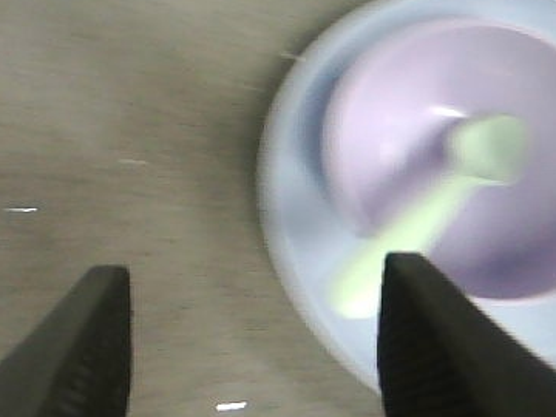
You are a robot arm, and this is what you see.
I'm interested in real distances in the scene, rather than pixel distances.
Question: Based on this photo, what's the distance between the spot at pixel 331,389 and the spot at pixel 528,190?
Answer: 13.9cm.

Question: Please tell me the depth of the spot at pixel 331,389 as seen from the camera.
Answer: 38.5cm.

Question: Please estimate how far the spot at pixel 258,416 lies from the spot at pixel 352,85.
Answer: 17.2cm.

